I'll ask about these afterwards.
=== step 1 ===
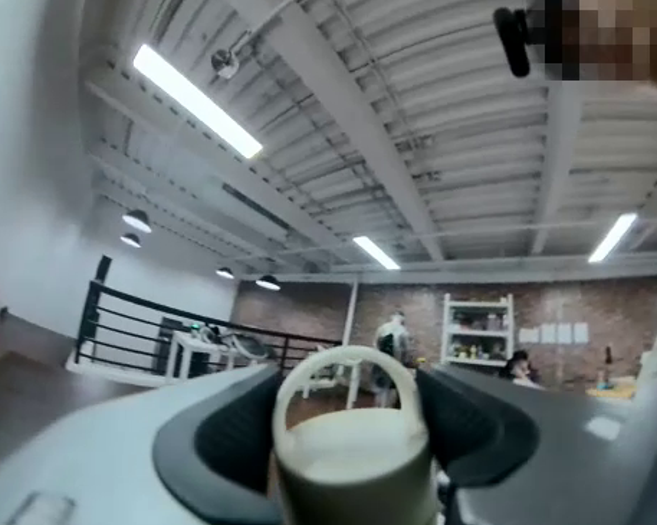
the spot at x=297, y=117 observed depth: 1.83 m.
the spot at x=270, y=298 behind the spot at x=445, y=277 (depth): 2.61 m.
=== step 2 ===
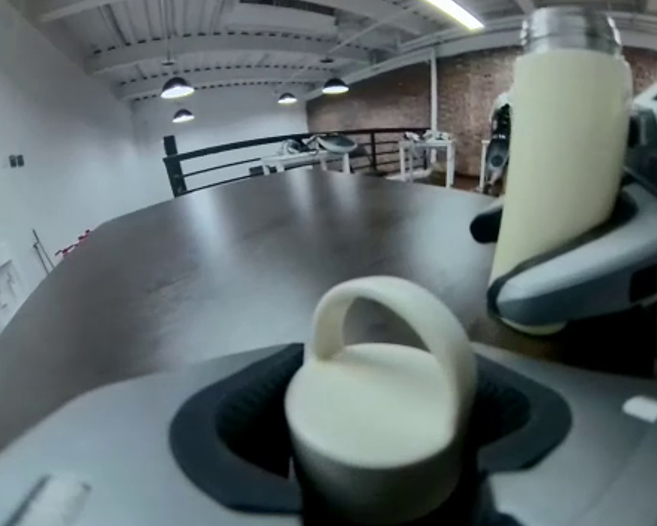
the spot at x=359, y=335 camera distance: 0.13 m.
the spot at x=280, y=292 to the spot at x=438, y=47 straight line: 4.78 m.
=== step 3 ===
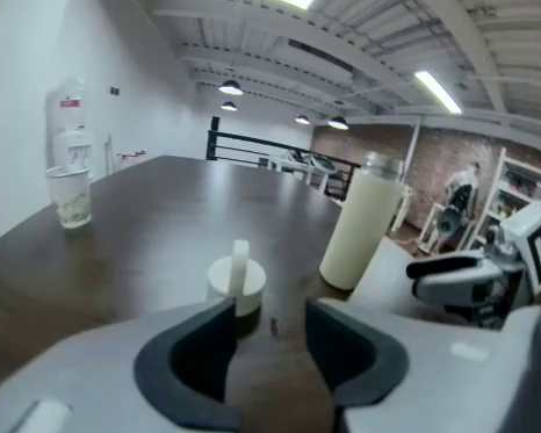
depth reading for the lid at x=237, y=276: 0.14 m.
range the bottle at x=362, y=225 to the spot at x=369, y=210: 0.02 m.
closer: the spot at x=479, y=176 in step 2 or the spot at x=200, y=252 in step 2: The spot at x=200, y=252 in step 2.
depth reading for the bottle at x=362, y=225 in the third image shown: 0.19 m.
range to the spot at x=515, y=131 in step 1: 1.30 m.
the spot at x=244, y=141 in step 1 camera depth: 1.49 m.
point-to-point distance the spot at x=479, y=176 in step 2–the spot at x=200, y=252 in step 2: 4.24 m.
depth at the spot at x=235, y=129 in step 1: 1.40 m.
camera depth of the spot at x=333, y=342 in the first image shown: 4.18 m.
